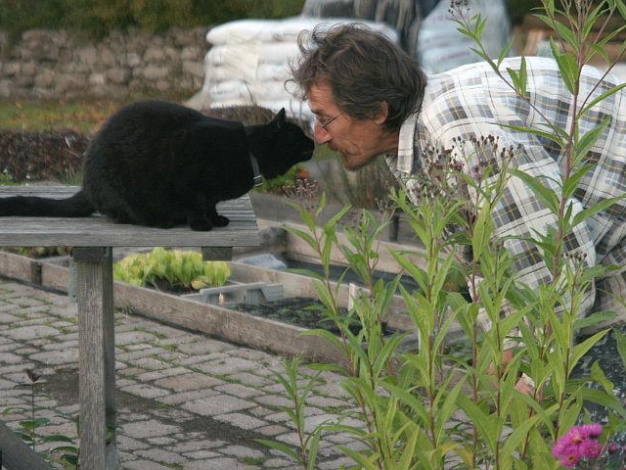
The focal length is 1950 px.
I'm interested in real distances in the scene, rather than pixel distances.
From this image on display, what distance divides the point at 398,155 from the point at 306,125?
44.2 ft

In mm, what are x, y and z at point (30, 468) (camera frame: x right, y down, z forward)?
(-851, 704, 5889)

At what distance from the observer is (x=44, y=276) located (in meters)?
13.2

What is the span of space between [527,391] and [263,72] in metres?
20.6

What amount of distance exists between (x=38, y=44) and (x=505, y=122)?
32.5 metres

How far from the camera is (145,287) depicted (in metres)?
12.2

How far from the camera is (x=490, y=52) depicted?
22.3 m

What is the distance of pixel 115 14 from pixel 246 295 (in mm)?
25124

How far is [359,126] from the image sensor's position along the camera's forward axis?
5.71 meters

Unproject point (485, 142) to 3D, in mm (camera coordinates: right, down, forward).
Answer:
(380, -203, 4298)

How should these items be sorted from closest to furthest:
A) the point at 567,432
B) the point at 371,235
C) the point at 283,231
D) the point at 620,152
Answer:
the point at 567,432, the point at 371,235, the point at 620,152, the point at 283,231

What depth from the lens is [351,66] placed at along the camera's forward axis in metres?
5.58

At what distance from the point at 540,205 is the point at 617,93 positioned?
0.61 metres

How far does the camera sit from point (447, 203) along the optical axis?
4176 millimetres

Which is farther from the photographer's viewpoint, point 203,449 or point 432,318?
point 203,449

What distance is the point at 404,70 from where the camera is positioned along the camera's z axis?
556cm

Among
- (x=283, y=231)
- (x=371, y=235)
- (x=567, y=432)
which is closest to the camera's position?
(x=567, y=432)

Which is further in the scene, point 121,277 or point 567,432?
point 121,277

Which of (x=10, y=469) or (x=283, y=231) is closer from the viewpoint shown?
(x=10, y=469)

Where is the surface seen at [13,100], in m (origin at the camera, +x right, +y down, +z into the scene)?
(-5.55, -2.49, 36.15)

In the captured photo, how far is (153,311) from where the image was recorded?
1171cm

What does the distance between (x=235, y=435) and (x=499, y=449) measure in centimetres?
467

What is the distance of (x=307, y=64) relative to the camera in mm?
5816
